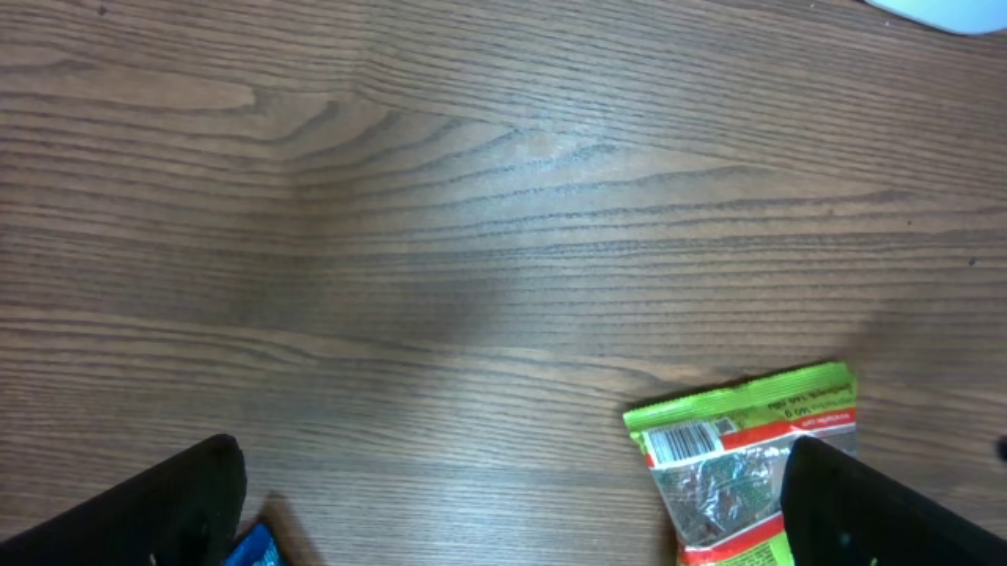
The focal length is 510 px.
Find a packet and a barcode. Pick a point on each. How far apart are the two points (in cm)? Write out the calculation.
Packet: pixel (715, 437), depth ≈ 30.0 cm
Barcode: pixel (683, 441), depth ≈ 30.1 cm
Gap across the image ≈ 1.9 cm
Depth gap = 30.1 − 30.0 = 0.1 cm
Total distance = √(gap across the image² + depth gap²) = √(1.9² + 0.1²) = 1.9 cm
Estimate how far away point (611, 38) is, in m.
0.265
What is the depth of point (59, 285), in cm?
25.2
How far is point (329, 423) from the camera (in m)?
0.282
